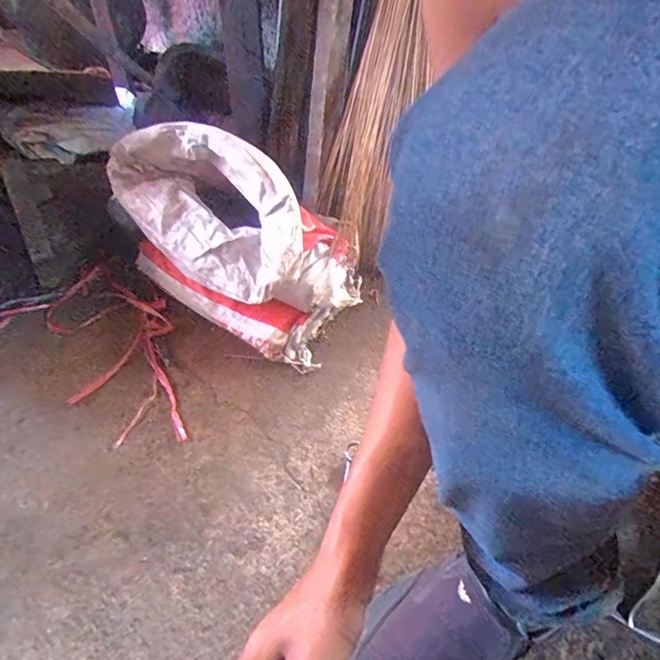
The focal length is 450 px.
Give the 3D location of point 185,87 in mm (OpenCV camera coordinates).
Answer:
(-368, -618, 1135)

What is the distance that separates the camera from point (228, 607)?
463 mm

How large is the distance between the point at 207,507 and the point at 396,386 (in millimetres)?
319

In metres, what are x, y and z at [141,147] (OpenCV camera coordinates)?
(-0.281, -0.272, 0.663)

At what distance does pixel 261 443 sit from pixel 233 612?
0.650 ft

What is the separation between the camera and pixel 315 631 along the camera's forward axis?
0.275 metres

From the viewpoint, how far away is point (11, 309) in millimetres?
758

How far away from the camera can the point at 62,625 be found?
1.475 ft

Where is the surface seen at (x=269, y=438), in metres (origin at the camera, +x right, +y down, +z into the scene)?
(-0.082, 0.147, 0.605)

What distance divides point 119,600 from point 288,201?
0.505m

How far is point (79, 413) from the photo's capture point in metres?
0.634

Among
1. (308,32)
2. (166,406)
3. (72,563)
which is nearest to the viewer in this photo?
(72,563)

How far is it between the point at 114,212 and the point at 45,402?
1.152 feet

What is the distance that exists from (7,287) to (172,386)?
0.362 metres

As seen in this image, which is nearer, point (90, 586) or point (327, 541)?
point (327, 541)

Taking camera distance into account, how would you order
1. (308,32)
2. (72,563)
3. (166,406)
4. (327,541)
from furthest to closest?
(308,32) → (166,406) → (72,563) → (327,541)

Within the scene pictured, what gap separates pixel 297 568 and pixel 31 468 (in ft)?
1.199

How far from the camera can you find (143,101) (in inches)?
40.53

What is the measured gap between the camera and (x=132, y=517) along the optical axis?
1.731ft

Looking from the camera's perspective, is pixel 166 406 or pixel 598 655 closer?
pixel 598 655

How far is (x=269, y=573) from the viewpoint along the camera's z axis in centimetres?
48.5

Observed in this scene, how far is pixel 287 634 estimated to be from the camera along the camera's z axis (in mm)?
281
